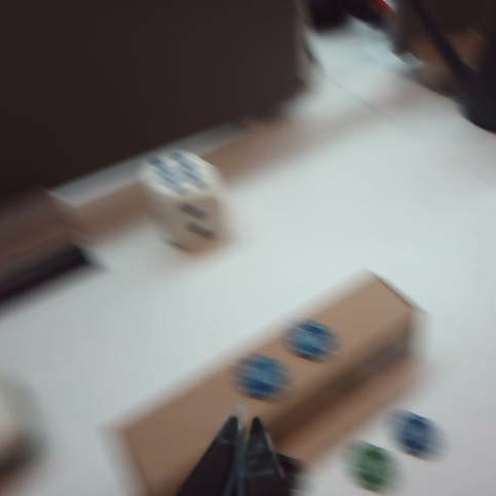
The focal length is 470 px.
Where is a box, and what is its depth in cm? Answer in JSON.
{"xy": [333, 393], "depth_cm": 41.1}
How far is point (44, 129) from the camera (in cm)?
58.3
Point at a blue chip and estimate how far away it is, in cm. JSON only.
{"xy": [261, 377], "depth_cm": 40.3}
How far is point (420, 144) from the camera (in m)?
0.74
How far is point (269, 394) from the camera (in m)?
0.39
